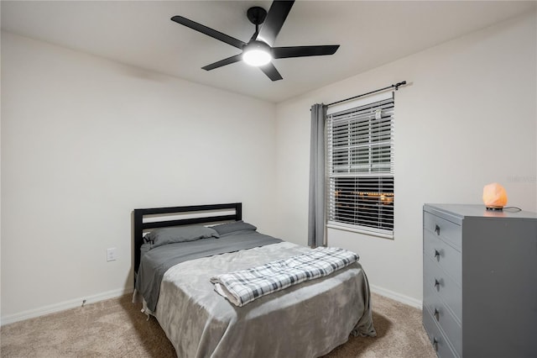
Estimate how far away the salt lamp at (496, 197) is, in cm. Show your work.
Opposite edges: (495, 182), (495, 209)
Physical size ≈ 17.6 cm
Apparent size = 209 - 182 = 27 px
Focal length ≈ 250 px
Distance from the camera = focal length · physical size / apparent size = 250 · 17.6 / 27 = 163.0 cm
